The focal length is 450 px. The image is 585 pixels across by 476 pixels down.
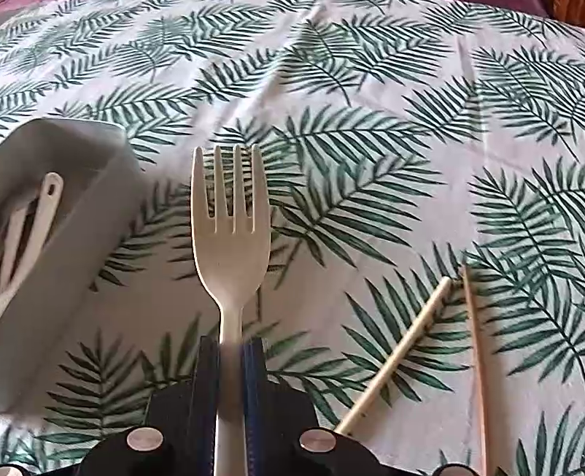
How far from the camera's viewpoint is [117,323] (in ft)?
0.834

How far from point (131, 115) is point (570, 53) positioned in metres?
0.509

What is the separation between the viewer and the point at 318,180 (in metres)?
0.321

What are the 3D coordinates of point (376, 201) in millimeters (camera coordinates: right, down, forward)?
(58, -25, 306)

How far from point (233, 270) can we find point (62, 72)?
47.4cm

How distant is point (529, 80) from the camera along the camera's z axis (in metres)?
0.399

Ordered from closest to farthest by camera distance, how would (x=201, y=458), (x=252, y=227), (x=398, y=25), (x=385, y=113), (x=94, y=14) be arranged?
1. (x=201, y=458)
2. (x=252, y=227)
3. (x=385, y=113)
4. (x=398, y=25)
5. (x=94, y=14)

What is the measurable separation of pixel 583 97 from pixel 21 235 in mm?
534

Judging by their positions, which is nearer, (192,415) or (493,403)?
(192,415)

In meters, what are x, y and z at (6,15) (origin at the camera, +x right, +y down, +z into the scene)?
(-0.568, -0.464, 0.699)

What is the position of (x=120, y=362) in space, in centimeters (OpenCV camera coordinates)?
(-9.8, 7.2, 23.8)

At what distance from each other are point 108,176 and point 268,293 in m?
0.124

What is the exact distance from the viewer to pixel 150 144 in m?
0.360

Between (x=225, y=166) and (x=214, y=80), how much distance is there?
0.291m

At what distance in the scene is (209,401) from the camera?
9.1 cm

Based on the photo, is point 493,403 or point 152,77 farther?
point 152,77

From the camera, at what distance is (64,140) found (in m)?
0.323

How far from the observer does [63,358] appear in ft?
0.786

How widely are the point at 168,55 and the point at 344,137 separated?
25.0cm

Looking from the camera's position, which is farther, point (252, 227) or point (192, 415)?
point (252, 227)

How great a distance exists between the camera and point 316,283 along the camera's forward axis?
266mm

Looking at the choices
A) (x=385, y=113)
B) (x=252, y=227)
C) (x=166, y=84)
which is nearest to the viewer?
(x=252, y=227)

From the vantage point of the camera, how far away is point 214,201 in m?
0.150
